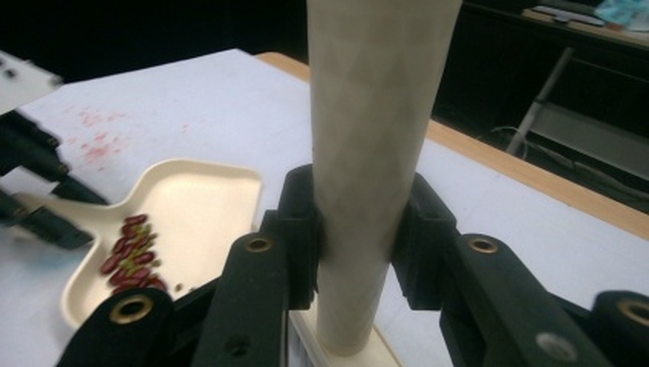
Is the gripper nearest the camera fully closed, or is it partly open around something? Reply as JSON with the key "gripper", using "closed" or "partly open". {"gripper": "partly open"}
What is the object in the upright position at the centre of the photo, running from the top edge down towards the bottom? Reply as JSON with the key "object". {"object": "pale cylinder with a faint triangle pattern"}
What's the difference between how far the spot at pixel (473, 49) is and how far the spot at pixel (114, 149) is from the camera in metres? 1.262 m
Work out which of the spot at pixel (103, 196) and the spot at pixel (453, 100) is closer to the camera. the spot at pixel (103, 196)
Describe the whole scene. A black gripper holds a pale, patterned cylinder upright over a white table with a wooden edge. To the left, a cream scoop-shaped tray holds a small pile of dark red and green bean-like pieces, and another black robot gripper is at its handle. Faint red marks are on the table behind the tray, and the background is mostly dark.
Checking: how far is the dustpan at (190, 213) from my camera right now in metres? 0.301 m
Distance of the point at (371, 153) from camera < 0.04 m? Write 1 for yes and 0 for no. 0
